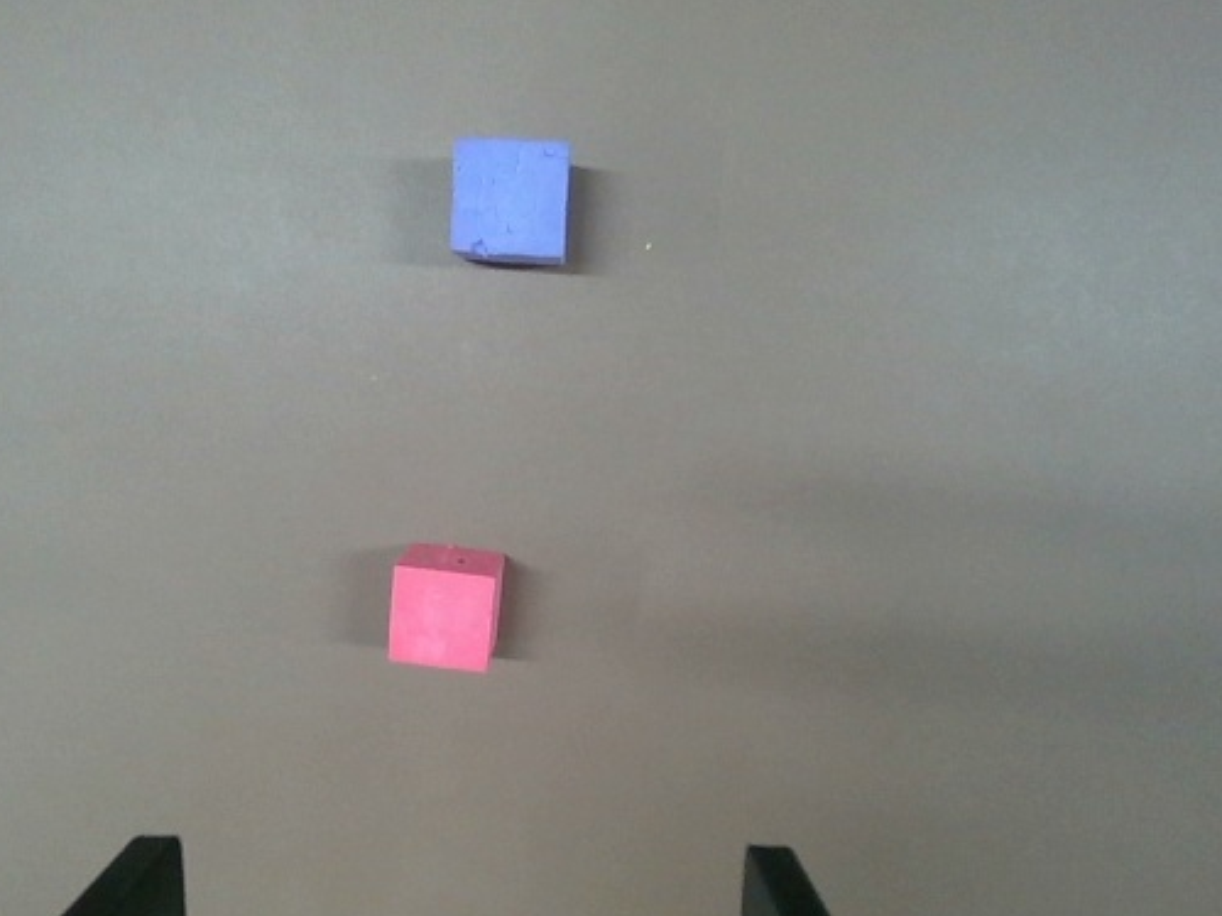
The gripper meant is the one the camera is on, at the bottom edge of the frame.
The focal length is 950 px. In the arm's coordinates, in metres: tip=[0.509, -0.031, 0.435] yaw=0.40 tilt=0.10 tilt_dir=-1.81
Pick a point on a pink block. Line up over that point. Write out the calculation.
Pink block: at (444, 584)
Going straight down, the gripper lands at: (549, 521)
Offset right in the image ≈ -0.059 m
Offset up in the image ≈ -0.027 m
Image right, in the arm's axes = (cos(yaw), sin(yaw)) = (cos(0.40), sin(0.40)) = (0.921, 0.389)
Image up, in the arm's axes = (-sin(yaw), cos(yaw)) = (-0.389, 0.921)
Move = offset right × image right + offset up × image up = -0.059 × (0.921, 0.389) + (-0.027) × (-0.389, 0.921) = (-0.044, -0.048) m
Target = tip + move = (0.509, -0.031) + (-0.044, -0.048) = (0.465, -0.079) m
Distance to move = √((-0.044)² + (-0.048)²) = 0.065 m
Already lined up (within 0.02 m)? 0.065 ≥ 0.02, so no
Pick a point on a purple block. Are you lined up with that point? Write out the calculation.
Purple block: at (508, 180)
Going straight down, the gripper lands at: (549, 521)
Offset right in the image ≈ -0.017 m
Offset up in the image ≈ 0.193 m
Image right, in the arm's axes = (cos(yaw), sin(yaw)) = (cos(0.40), sin(0.40)) = (0.921, 0.389)
Image up, in the arm's axes = (-sin(yaw), cos(yaw)) = (-0.389, 0.921)
Move = offset right × image right + offset up × image up = -0.017 × (0.921, 0.389) + 0.193 × (-0.389, 0.921) = (-0.091, 0.171) m
Target = tip + move = (0.509, -0.031) + (-0.091, 0.171) = (0.418, 0.140) m
Distance to move = √((-0.091)² + 0.171²) = 0.194 m
Lined up (within 0.02 m)? 0.194 ≥ 0.02, so no
